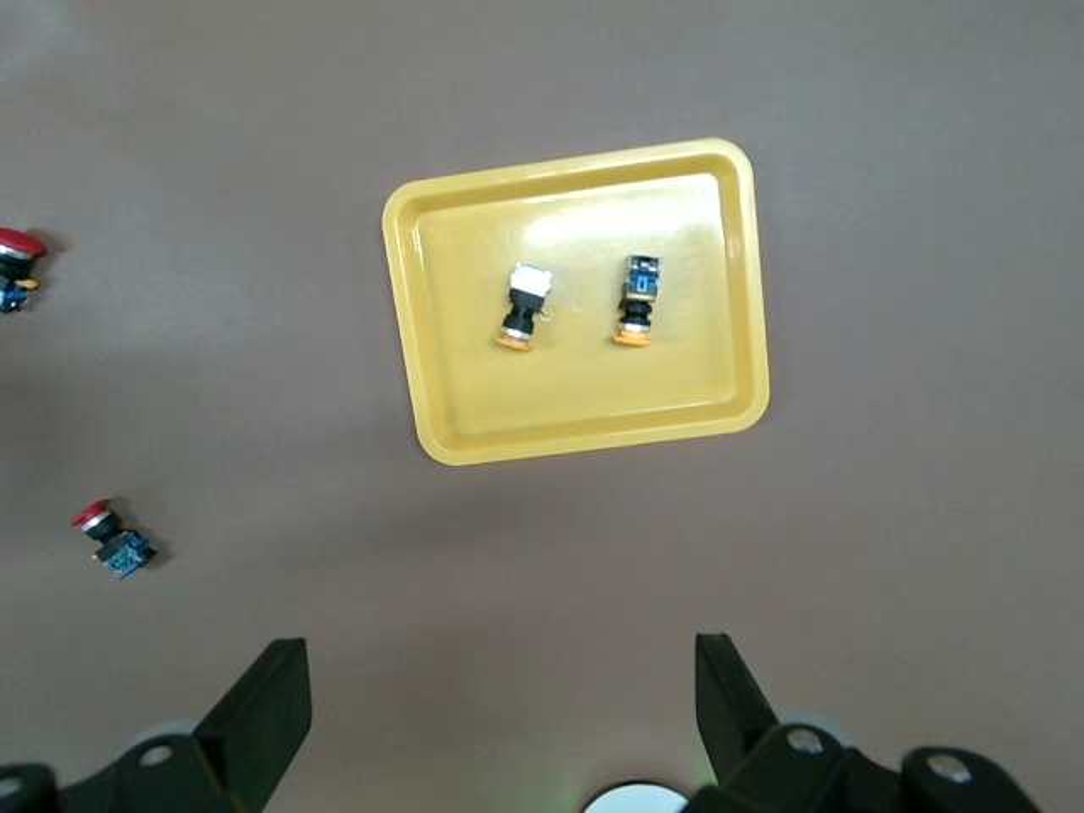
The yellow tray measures 34 cm across.
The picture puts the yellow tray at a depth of 64 cm.
